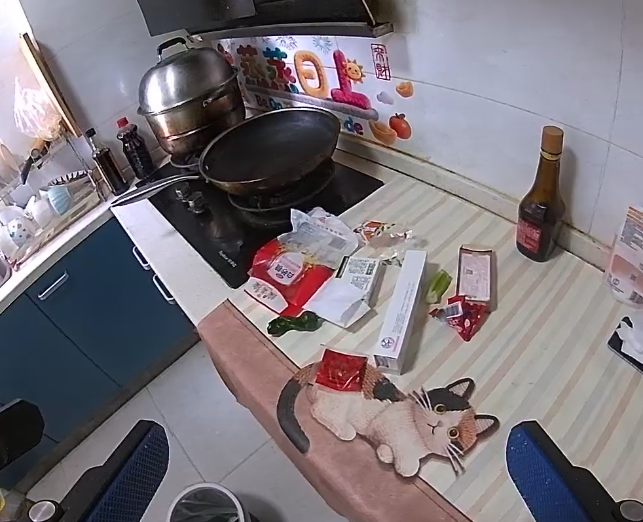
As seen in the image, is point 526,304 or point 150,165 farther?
point 150,165

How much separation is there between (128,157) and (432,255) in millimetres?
1027

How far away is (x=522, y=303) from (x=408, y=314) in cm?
19.6

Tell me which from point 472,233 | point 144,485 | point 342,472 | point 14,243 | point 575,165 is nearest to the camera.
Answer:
point 144,485

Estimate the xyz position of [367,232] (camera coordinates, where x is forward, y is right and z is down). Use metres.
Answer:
(0.758, 0.085, -0.054)

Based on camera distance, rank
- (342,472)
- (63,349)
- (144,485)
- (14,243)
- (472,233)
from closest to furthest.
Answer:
(144,485) → (342,472) → (472,233) → (14,243) → (63,349)

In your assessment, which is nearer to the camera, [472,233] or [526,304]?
[526,304]

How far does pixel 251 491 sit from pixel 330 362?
35.53 inches

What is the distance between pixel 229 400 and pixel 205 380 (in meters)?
0.158

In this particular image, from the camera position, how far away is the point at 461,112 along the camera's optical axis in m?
0.685

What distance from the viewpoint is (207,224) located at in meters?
0.925

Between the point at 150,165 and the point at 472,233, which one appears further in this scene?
the point at 150,165

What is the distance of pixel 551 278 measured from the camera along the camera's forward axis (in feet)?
2.000

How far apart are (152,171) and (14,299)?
64.0 cm

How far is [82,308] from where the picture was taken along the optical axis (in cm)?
125.2

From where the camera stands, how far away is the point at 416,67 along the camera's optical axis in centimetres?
70.0

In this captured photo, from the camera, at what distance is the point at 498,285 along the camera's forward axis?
0.624 metres

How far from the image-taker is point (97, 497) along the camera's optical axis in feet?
0.229

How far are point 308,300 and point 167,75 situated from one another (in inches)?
28.71

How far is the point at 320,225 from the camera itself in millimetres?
787

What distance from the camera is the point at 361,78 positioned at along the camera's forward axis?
0.837 metres

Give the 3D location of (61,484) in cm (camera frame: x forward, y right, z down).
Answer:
(132.8, -117.8, 94.6)

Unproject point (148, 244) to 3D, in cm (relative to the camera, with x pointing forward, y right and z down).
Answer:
(94.5, -42.7, -4.8)
